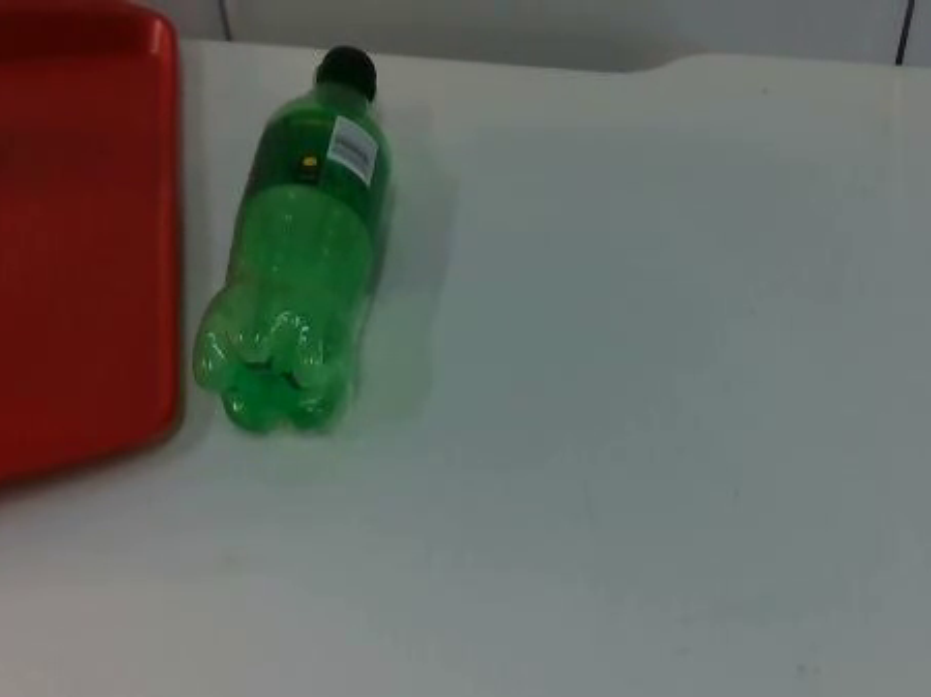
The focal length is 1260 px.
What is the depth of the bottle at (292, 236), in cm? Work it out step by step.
Physical size ~ 6.0 cm
Opposite edges: (238, 219), (376, 263)
Apparent size = sqrt((376 - 238)**2 + (263 - 219)**2) = 145 px
Distance = focal length * physical size / apparent size = 1260 * 6.0 / 145 = 52.1 cm
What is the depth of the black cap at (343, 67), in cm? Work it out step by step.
Physical size ~ 2.6 cm
Opposite edges: (323, 62), (375, 77)
Apparent size = sqrt((375 - 323)**2 + (77 - 62)**2) = 54 px
Distance = focal length * physical size / apparent size = 1260 * 2.6 / 54 = 60.7 cm
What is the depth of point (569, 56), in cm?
72.8
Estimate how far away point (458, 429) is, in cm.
52.5
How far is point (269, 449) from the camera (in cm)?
51.9
